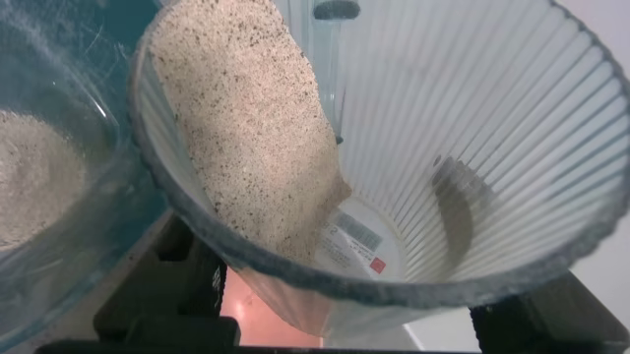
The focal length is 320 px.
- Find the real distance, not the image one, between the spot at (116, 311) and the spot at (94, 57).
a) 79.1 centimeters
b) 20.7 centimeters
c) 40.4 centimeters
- b) 20.7 centimeters
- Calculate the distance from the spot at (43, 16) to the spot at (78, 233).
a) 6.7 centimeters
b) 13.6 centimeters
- b) 13.6 centimeters
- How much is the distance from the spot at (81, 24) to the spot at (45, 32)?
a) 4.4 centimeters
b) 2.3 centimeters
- b) 2.3 centimeters
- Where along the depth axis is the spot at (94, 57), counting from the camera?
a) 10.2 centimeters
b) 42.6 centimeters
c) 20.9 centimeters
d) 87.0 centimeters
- c) 20.9 centimeters
